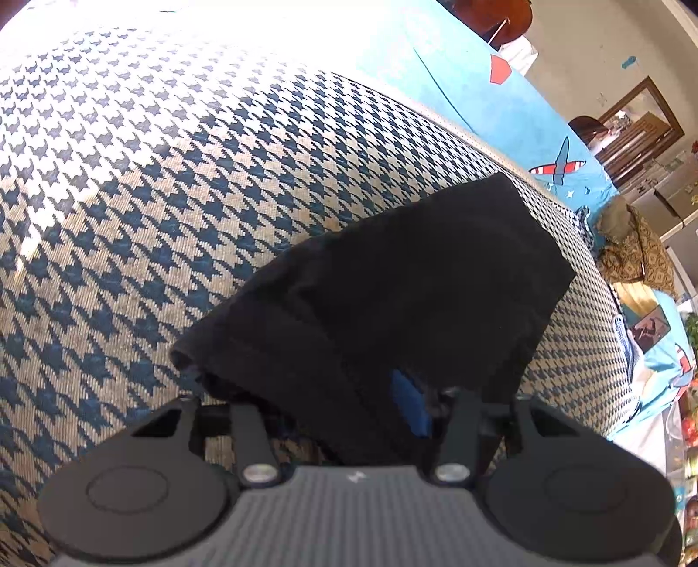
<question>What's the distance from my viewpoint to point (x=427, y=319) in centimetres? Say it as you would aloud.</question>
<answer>Twenty-two centimetres</answer>
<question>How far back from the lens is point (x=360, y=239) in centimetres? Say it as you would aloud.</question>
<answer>Twenty-two centimetres</answer>
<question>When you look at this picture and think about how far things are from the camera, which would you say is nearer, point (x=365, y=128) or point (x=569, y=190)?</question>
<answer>Point (x=365, y=128)</answer>
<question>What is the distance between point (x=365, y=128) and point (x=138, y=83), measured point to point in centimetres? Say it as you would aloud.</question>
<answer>Twenty-four centimetres</answer>
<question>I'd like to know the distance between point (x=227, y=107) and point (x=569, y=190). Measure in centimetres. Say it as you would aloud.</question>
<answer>Eighty-one centimetres</answer>
